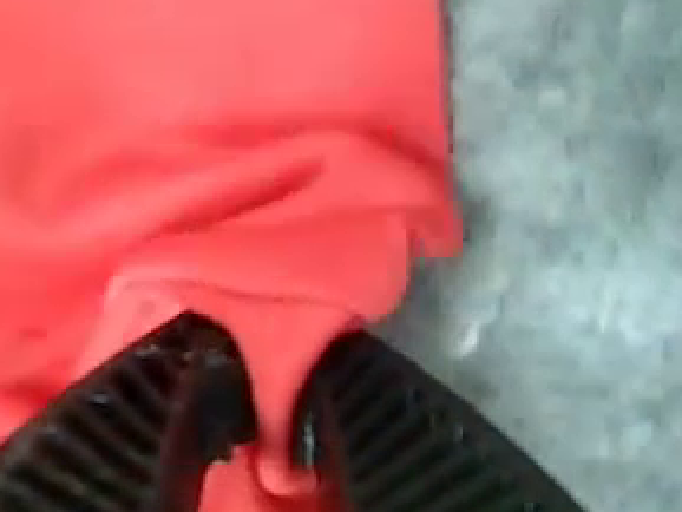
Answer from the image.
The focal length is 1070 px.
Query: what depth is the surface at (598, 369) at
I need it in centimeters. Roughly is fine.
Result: 15 cm
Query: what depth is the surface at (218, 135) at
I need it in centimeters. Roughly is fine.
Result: 12 cm
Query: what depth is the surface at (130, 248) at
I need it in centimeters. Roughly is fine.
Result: 12 cm
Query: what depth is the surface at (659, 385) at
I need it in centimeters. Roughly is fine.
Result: 15 cm
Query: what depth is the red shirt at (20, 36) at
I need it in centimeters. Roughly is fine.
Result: 12 cm
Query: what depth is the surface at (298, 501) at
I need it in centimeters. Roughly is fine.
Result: 13 cm
